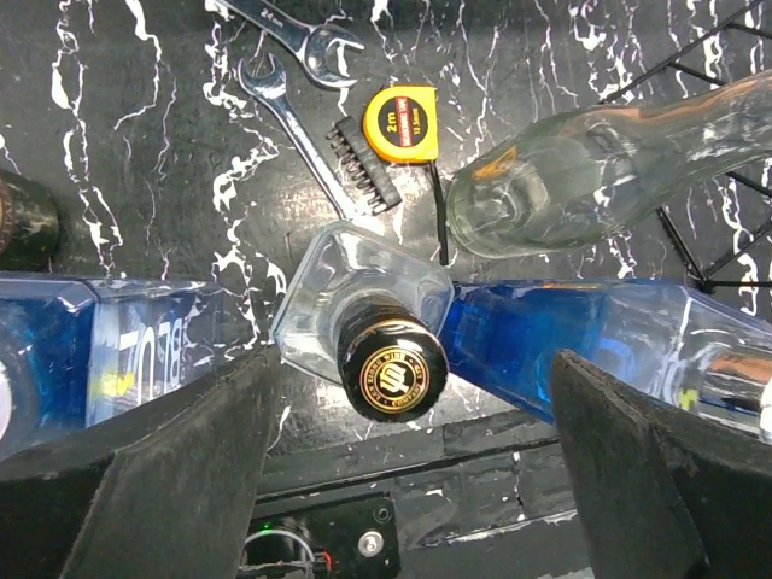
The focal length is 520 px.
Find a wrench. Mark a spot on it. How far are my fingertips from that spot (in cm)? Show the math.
Where the fingertips would meet: at (412, 356), depth ≈ 14.9 cm
Wrench: at (265, 87), depth ≈ 39.0 cm
Ahead = object depth − fingertip depth = 39.0 − 14.9 = 24.1 cm
Right of the fingertips ≈ -11.4 cm
Down from the fingertips ≈ -17.3 cm
Distance = √(ahead² + right² + down²) = √(24.1² + (-11.4)² + (-17.3)²) = 31.8 cm
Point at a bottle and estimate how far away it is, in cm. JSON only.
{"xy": [595, 165], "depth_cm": 25.4}
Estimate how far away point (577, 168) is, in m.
0.264
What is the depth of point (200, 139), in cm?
38.1
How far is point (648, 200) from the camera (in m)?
0.244
